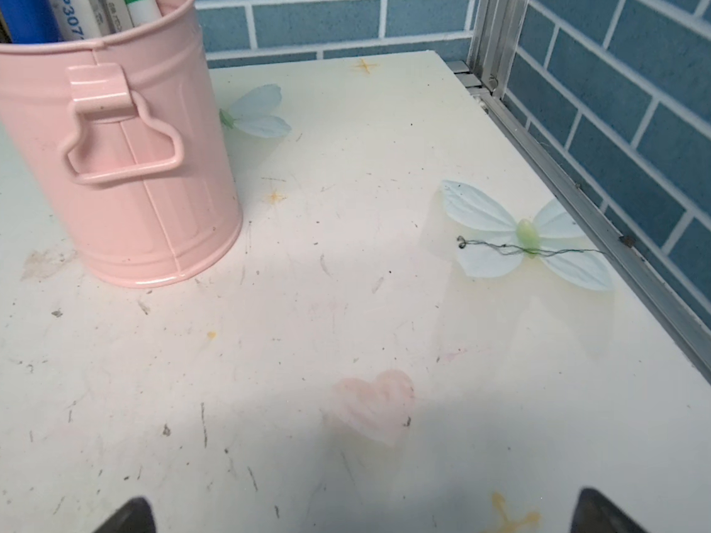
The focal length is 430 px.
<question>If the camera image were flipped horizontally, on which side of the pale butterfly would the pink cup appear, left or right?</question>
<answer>Right</answer>
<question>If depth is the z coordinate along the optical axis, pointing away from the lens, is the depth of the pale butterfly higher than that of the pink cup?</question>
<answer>Yes</answer>
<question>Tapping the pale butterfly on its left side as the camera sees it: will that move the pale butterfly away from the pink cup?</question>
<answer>Yes</answer>
